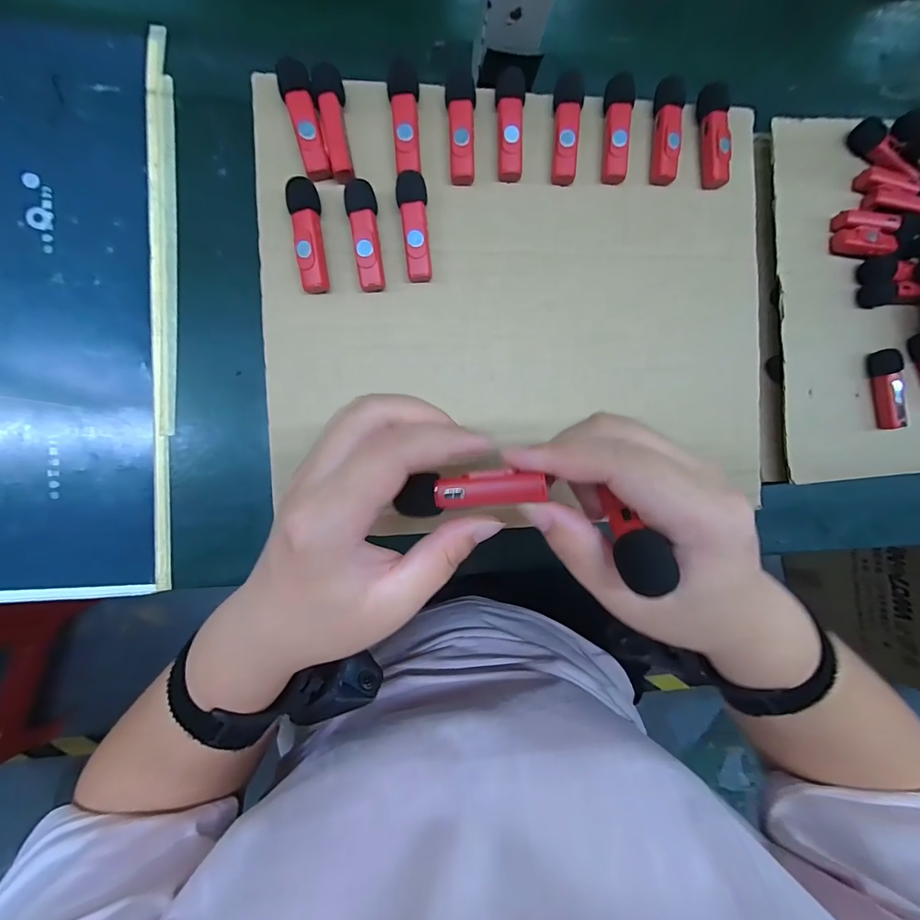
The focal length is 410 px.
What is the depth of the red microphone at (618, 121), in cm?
27.9
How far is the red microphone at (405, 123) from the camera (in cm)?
26.1
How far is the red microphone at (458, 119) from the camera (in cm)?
26.6
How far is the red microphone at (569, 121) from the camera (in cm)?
27.4
